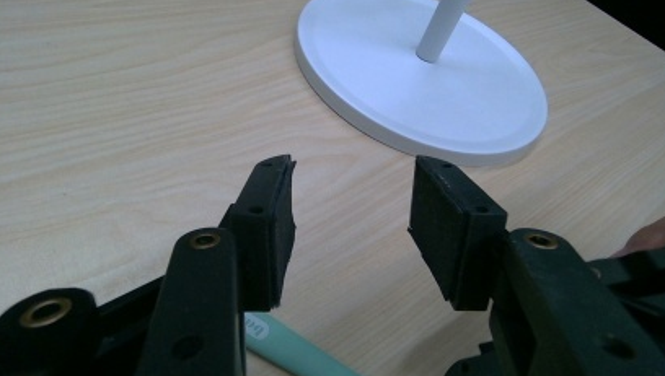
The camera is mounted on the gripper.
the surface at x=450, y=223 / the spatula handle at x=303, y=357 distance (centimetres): 8.9
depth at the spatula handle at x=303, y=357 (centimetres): 13.9
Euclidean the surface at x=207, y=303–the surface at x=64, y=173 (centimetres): 15.5
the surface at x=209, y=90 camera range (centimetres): 22.0
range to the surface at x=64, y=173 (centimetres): 16.6
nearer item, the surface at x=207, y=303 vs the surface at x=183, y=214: surface at x=207, y=303
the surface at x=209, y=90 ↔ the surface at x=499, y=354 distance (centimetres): 20.7
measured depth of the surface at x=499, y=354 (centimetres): 7.4
